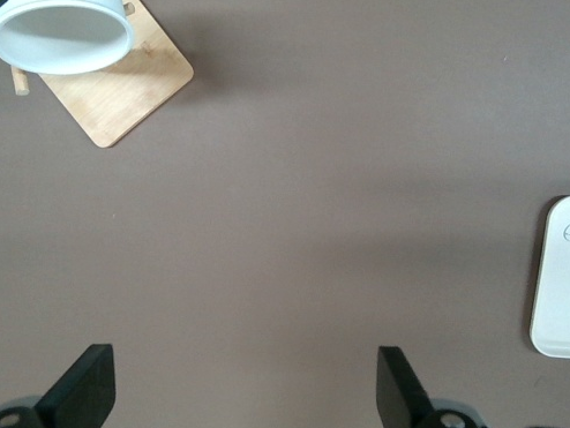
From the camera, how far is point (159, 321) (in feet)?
2.026

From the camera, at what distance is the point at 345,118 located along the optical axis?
1.884 ft

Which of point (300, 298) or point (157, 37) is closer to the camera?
point (157, 37)

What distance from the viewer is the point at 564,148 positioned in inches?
22.81

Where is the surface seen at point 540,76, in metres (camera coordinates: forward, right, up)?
(0.565, 0.324, 0.174)

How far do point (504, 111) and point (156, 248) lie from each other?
49.0 centimetres

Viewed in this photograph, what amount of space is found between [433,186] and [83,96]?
1.532 feet

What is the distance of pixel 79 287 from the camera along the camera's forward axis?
2.003 ft

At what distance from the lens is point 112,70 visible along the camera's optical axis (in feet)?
1.822

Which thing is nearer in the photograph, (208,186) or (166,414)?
(208,186)

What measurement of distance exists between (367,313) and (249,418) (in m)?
0.226

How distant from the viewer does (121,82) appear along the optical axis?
558mm

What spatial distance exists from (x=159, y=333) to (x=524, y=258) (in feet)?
1.655

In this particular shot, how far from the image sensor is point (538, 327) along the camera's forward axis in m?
0.609

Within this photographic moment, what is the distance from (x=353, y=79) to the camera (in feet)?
1.858

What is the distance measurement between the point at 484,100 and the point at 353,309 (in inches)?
12.64

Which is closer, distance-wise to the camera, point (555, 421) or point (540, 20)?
point (540, 20)

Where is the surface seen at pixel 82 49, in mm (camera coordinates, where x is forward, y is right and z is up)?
(329, -153, 125)

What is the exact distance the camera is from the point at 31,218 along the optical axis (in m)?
0.596

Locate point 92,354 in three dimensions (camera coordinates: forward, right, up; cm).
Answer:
(13.9, -6.0, -4.4)

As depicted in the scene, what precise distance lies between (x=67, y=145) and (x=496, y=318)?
2.040ft
